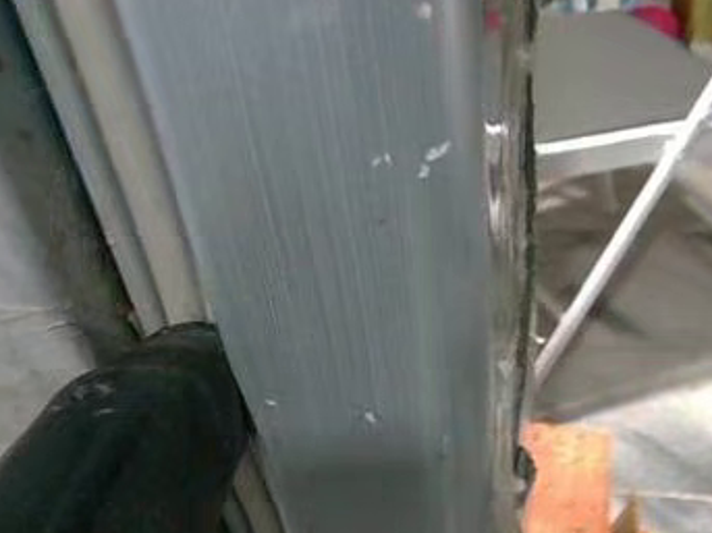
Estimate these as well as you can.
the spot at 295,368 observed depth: 90mm
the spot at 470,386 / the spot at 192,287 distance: 31mm
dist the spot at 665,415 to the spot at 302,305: 1126mm
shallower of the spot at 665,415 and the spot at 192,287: the spot at 192,287
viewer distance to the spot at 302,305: 85mm
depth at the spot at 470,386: 91mm
